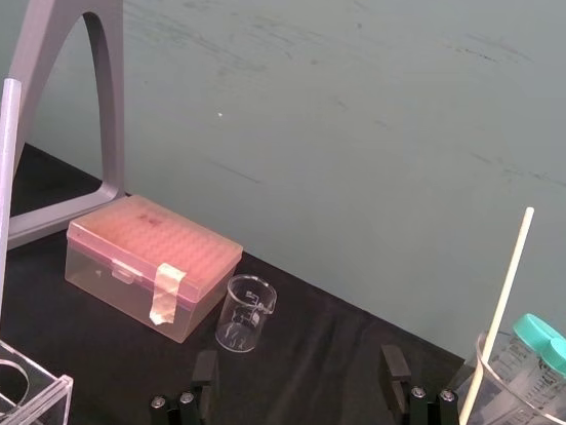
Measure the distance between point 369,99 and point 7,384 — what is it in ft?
1.844

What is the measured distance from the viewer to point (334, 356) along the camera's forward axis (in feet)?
1.135

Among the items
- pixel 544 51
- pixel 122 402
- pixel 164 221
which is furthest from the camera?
pixel 544 51

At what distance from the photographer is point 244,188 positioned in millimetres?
734

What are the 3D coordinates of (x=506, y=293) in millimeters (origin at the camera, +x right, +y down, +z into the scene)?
(145, 52, 263)

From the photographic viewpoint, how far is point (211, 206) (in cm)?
76.7

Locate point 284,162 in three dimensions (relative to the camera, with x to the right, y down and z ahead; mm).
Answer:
(2, -85, 696)

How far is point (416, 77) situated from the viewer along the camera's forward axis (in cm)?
59.5

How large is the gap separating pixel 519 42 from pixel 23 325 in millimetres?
645

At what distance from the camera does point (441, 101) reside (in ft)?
1.953

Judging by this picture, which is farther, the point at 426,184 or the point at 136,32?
the point at 136,32

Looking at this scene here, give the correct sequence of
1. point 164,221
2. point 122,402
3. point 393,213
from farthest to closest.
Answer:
point 393,213 > point 164,221 > point 122,402

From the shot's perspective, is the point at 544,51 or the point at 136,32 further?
the point at 136,32

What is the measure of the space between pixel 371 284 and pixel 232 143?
13.87 inches

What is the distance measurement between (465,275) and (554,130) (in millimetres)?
252

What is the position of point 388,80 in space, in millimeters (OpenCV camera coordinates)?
(157, -197, 607)

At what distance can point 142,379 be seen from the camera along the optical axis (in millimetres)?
265

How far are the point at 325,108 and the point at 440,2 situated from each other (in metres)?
0.212

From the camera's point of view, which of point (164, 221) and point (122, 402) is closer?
point (122, 402)

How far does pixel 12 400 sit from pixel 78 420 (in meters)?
0.039

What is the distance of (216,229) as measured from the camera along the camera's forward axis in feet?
2.558

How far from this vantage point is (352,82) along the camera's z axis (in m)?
0.623

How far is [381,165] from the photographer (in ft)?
2.130
